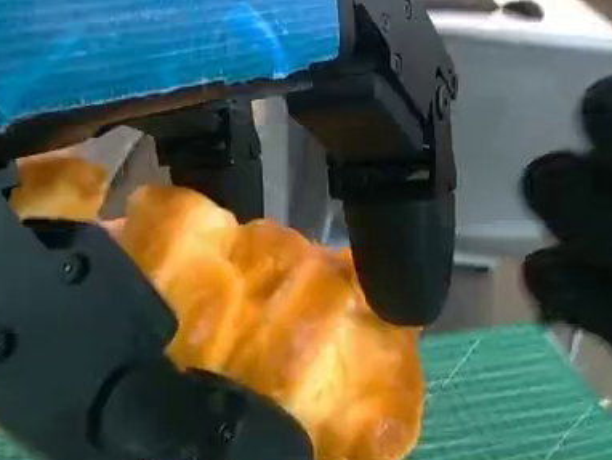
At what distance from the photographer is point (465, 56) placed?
0.96 metres

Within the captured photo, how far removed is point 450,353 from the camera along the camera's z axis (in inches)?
19.09

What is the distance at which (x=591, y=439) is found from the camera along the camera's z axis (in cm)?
41.6

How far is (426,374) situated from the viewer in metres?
0.47

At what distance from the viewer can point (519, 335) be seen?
0.50 meters

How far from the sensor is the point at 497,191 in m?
1.08

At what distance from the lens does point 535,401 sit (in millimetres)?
444

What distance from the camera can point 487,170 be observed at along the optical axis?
1062 millimetres
